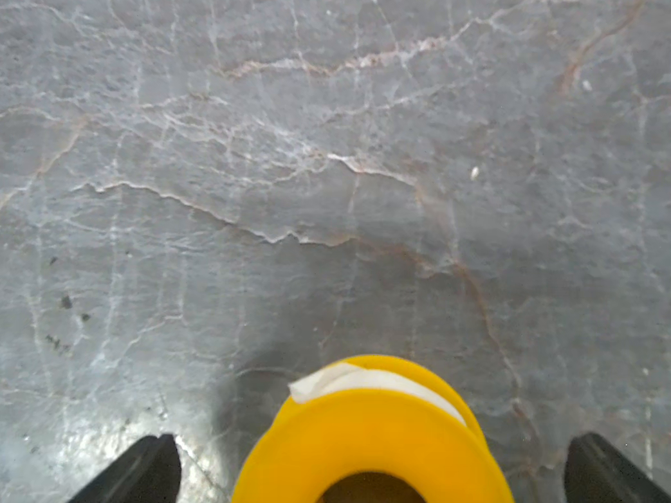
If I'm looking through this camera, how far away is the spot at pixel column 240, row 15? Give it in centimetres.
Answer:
11.6 centimetres
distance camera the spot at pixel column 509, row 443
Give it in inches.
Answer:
4.3 inches
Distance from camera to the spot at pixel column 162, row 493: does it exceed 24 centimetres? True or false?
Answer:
false
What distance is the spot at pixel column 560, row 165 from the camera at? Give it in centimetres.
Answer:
10.5 centimetres
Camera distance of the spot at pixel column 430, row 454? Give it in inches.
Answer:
3.4 inches
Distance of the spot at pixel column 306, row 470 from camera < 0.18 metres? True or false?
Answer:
true
